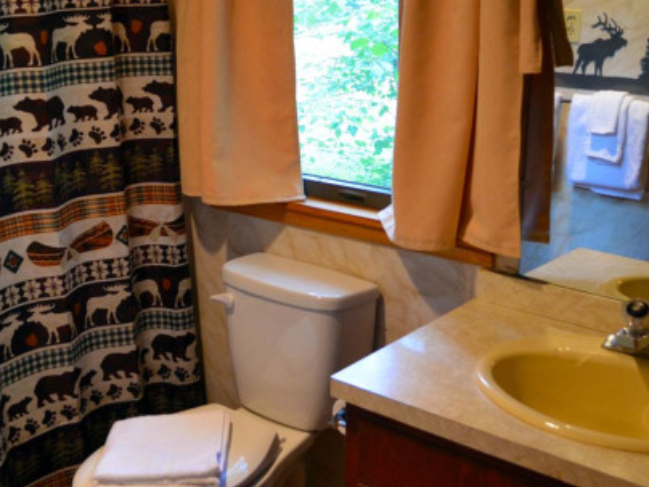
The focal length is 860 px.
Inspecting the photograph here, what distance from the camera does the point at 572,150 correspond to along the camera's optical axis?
1807 millimetres

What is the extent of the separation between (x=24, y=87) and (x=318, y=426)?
1117 mm

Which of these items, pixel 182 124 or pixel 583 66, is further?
pixel 182 124

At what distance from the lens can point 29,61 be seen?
6.86ft

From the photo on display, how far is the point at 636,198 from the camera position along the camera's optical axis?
1748mm

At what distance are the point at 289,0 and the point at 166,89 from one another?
1.51ft

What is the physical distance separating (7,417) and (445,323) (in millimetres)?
1198

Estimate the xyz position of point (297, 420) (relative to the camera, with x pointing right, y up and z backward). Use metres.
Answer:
(-0.07, -0.44, -2.20)

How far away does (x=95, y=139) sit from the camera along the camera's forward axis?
227cm

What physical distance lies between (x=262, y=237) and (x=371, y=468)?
0.95m

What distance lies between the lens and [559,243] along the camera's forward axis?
73.3 inches

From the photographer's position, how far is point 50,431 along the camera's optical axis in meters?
2.36

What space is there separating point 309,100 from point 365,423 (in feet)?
3.61

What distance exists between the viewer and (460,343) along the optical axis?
173 cm

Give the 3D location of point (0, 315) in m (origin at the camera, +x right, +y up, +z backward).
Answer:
(-0.82, -0.18, -2.18)

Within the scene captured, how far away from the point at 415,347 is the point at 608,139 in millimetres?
576

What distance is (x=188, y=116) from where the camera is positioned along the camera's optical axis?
2.31m

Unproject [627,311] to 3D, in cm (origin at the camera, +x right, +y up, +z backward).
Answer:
(56, -12, -162)

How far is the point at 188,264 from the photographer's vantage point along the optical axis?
256 cm

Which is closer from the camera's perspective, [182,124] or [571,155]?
[571,155]
